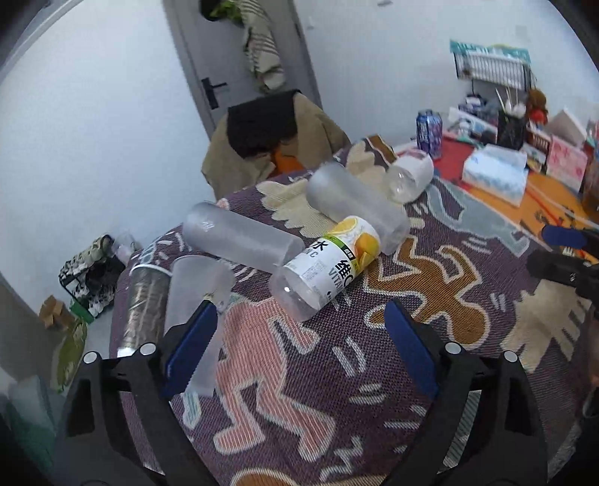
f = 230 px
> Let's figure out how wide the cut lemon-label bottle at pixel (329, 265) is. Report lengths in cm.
Maybe 5.8 cm.
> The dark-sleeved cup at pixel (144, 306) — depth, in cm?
The depth is 22.9 cm.
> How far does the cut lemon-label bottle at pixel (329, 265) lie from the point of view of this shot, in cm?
The depth is 22.9 cm.
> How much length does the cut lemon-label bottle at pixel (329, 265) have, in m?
My estimate is 0.134 m.
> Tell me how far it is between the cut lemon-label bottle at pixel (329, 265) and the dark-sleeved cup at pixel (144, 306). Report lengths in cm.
Close to 22.9 cm.
